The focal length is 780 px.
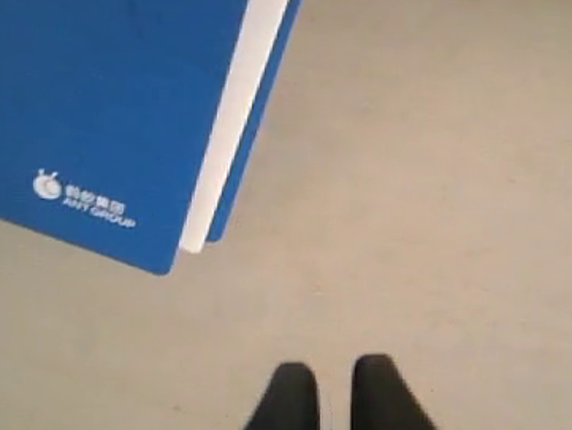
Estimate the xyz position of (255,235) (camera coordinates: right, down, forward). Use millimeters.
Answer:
(-13, 9, 336)

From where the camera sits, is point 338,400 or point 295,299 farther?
point 295,299

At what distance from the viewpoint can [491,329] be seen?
0.276 metres

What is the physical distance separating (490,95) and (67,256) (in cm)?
20.8

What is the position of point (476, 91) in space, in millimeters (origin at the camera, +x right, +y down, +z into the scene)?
(79, -51, 319)

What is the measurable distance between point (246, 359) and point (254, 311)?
2.0 centimetres

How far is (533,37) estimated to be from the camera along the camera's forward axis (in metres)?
0.318

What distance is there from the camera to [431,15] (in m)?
0.345

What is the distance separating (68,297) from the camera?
36.6 cm

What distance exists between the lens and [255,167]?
352 mm

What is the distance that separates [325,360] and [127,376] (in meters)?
0.090

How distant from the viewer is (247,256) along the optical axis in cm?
33.4

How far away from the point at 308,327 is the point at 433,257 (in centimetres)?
5.6

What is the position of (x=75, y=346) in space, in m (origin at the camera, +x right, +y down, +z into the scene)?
(-0.093, 0.058, 0.352)

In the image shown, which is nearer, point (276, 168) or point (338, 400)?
point (338, 400)

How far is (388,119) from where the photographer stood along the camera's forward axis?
0.331 meters

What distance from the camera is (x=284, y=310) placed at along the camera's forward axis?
31.5 cm

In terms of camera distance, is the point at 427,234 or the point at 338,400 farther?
the point at 427,234

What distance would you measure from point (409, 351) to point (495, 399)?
0.035 meters

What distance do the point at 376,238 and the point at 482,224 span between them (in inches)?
1.68

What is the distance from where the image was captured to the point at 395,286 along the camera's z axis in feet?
0.980
